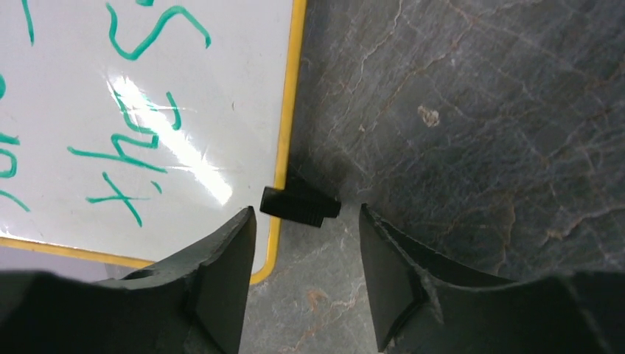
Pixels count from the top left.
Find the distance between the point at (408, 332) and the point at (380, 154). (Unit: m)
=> 0.084 m
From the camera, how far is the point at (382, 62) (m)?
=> 0.137 m
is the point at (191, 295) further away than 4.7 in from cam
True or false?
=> false
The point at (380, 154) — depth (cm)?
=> 14.3 cm
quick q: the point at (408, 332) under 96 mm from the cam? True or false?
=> true
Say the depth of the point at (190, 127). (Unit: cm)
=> 15.8 cm
